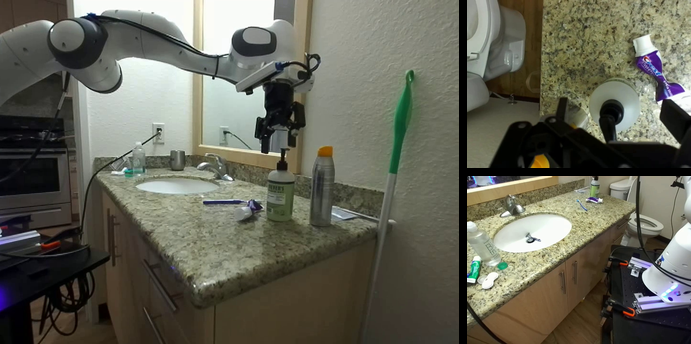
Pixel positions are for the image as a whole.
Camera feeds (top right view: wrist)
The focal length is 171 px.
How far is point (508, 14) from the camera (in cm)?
110.8
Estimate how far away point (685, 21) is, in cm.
29.0
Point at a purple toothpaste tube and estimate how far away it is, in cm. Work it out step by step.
Pixel: (653, 65)
Opposite edges: (638, 37), (671, 96)
Apparent span = sqrt((671 - 638)**2 + (96 - 37)**2) = 68 px
True span ~ 11.2 cm
Depth = focal length * true span / apparent span = 171 * 11.2 / 68 = 28.2 cm
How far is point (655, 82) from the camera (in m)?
0.312
